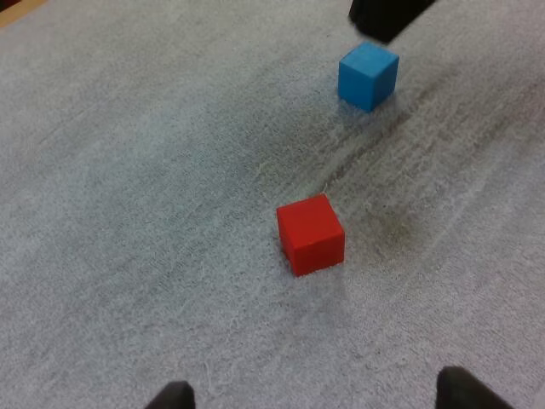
farther target (pixel 282,237, pixel 344,132): pixel 344,132
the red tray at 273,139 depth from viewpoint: not in view
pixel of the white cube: not in view
